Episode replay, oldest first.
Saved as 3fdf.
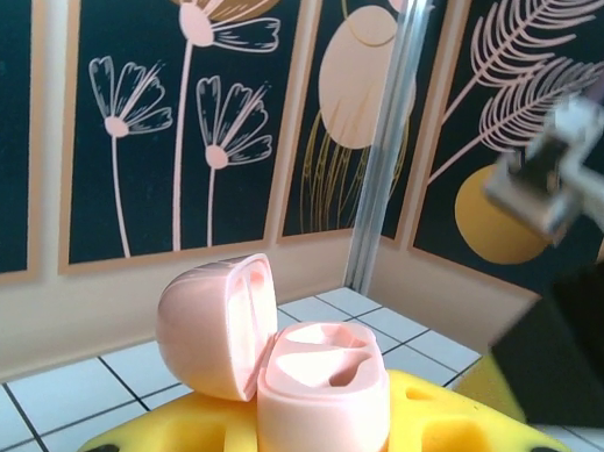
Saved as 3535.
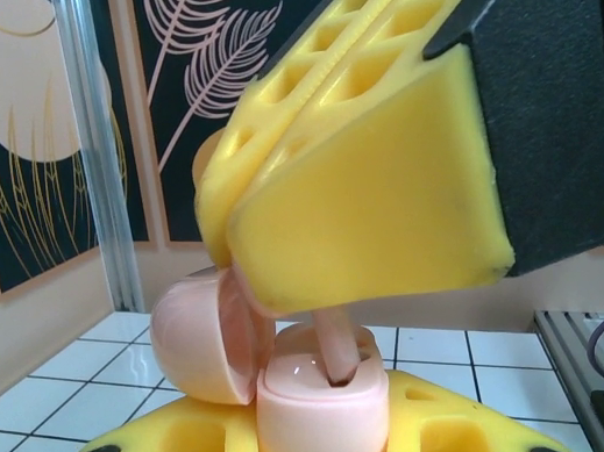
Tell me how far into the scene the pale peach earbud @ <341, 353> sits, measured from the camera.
about 2.7 inches
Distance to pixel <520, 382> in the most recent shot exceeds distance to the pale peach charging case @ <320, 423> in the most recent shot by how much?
about 19.3 inches
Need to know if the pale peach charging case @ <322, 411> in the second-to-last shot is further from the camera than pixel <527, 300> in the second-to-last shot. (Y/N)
N
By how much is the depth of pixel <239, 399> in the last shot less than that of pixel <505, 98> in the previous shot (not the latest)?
27.4 inches
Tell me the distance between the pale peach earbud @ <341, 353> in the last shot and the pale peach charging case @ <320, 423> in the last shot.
about 0.4 inches
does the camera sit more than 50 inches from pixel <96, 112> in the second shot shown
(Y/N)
N
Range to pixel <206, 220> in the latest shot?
about 2.8 inches
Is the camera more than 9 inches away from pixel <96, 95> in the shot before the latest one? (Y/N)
Y
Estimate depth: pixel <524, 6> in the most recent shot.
about 2.2 inches
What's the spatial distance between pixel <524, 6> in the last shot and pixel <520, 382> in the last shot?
about 23.3 inches
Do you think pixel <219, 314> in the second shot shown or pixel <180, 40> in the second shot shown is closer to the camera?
pixel <219, 314> in the second shot shown
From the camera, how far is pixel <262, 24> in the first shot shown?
about 25.1 inches
